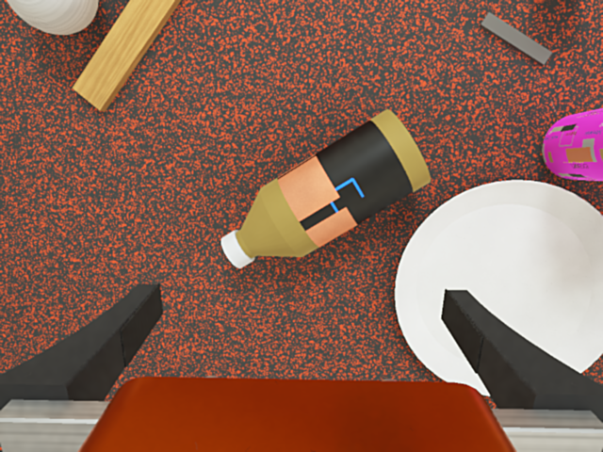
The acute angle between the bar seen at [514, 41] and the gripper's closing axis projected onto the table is 31 degrees.
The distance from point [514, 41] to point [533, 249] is 17 cm.
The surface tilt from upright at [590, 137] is 0 degrees.
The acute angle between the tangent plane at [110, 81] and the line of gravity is 90 degrees.
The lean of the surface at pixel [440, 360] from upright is 58 degrees.
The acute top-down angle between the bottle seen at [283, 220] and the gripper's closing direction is 33 degrees.
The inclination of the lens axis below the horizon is 80 degrees.
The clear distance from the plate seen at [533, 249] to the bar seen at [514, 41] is 9 cm.
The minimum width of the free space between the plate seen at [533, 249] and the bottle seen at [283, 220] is 3 cm.
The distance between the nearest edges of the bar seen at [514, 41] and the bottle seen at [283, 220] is 11 cm.
